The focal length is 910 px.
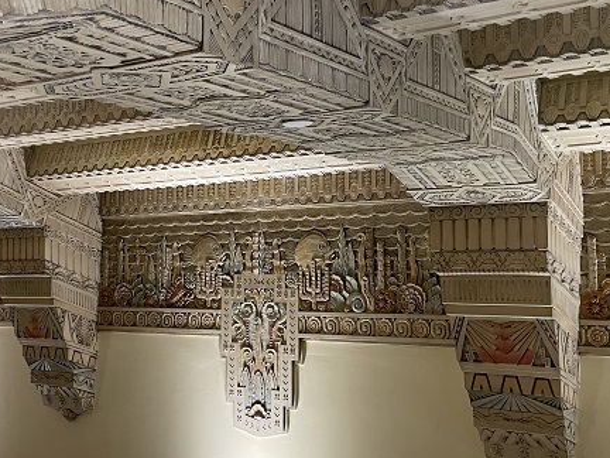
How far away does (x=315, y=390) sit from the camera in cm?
462

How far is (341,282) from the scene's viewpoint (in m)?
4.53

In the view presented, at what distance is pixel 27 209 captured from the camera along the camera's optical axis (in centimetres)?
484

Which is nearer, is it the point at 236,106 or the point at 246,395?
the point at 236,106

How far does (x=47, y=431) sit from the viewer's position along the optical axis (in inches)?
224

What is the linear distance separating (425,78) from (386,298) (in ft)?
6.37

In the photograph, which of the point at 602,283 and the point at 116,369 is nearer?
the point at 602,283

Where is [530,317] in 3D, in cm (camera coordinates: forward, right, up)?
(355, 87, -34)

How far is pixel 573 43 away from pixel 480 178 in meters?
0.79

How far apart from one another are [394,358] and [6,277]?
2314 mm

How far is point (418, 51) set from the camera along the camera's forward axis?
101 inches

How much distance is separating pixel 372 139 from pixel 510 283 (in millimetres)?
1101

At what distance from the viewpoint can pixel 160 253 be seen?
5277 mm

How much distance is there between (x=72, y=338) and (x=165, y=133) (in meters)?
1.63

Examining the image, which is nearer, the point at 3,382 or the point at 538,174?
the point at 538,174

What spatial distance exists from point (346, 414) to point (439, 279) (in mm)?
993

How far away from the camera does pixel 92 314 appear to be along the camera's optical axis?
17.9ft

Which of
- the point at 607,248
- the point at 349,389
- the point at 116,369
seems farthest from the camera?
the point at 116,369

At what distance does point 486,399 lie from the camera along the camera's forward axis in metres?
3.82

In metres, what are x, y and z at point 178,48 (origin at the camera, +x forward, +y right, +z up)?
(1.79, -0.25, 0.35)

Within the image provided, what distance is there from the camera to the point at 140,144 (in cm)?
435

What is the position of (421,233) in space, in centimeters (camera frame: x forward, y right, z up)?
(426, 54, -2)

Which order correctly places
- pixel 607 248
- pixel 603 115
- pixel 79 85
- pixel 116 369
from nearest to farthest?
pixel 79 85 → pixel 603 115 → pixel 607 248 → pixel 116 369
